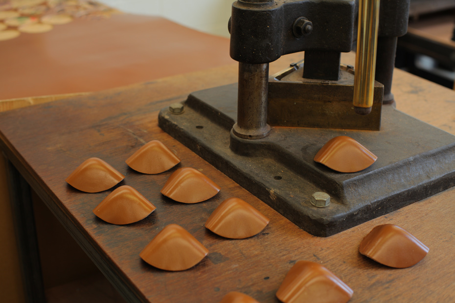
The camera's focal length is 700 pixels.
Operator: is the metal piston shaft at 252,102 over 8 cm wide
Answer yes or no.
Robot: no
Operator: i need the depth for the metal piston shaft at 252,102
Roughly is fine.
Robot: 103 cm, roughly.
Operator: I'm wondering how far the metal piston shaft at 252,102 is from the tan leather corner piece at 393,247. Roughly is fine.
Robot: That's roughly 30 cm.
